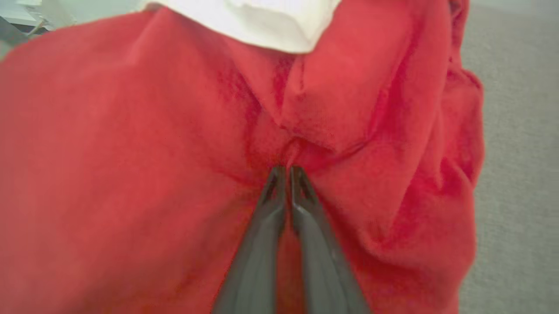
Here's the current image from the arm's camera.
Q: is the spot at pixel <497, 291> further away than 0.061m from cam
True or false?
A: True.
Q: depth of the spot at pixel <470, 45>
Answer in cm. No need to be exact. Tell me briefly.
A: In camera coordinates, the spot at pixel <470, 45> has a depth of 14cm.
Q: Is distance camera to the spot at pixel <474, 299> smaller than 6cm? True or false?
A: False.
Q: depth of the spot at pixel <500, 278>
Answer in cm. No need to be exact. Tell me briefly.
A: The distance from the camera to the spot at pixel <500, 278> is 9cm.
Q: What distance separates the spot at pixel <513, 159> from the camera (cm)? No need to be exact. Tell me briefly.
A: The distance between the lens and the spot at pixel <513, 159> is 11cm.
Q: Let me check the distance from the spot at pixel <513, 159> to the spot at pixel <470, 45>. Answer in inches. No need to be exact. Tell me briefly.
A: As the crow flies, the spot at pixel <513, 159> to the spot at pixel <470, 45> is 3in.
